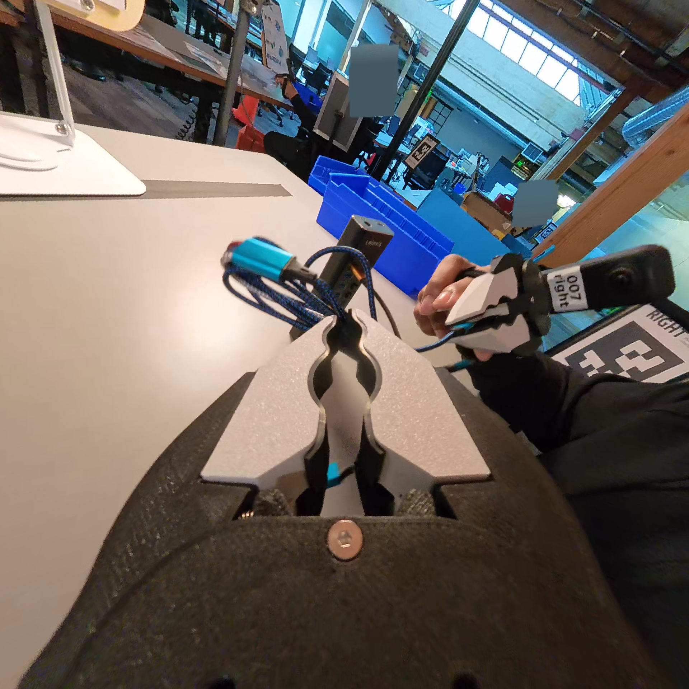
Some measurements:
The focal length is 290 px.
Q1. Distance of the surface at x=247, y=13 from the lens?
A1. The surface at x=247, y=13 appears at a camera distance of 55.6 cm.

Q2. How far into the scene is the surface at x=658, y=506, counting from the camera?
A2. The surface at x=658, y=506 has a depth from the camera of 25.2 cm.

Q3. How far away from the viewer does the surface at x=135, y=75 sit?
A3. Along the camera's viewing axis, the surface at x=135, y=75 is 139.7 cm out.

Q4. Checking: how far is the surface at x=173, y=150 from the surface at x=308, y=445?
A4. distance from the surface at x=173, y=150 to the surface at x=308, y=445 is roughly 68.6 cm

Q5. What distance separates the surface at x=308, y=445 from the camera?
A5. The distance between the lens and the surface at x=308, y=445 is 7.2 cm.

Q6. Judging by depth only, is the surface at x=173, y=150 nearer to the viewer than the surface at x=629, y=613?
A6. no

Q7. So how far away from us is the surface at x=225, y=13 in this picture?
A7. The depth at the surface at x=225, y=13 is 440.4 cm.

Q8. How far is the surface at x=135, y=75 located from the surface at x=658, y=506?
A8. The 3D distance between the surface at x=135, y=75 and the surface at x=658, y=506 comes to 224.4 cm.

